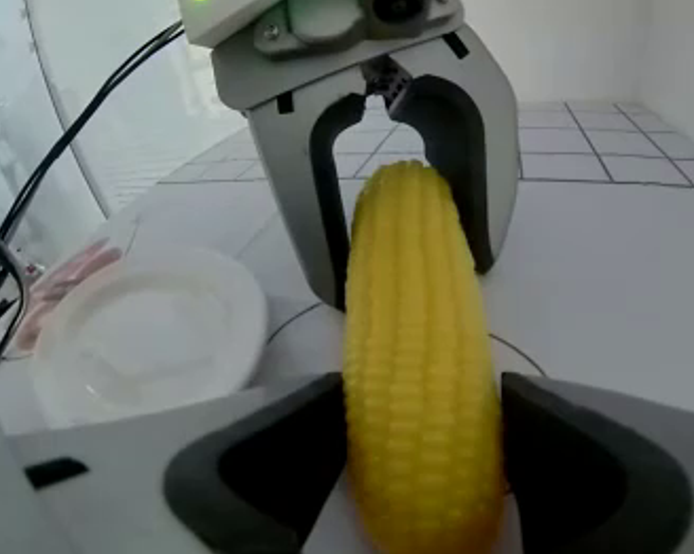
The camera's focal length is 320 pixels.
1. What's the 3D distance the point at (214, 43) to the point at (604, 362) (cm)?
19.4 cm.
2. Point to the cob.
(419, 364)
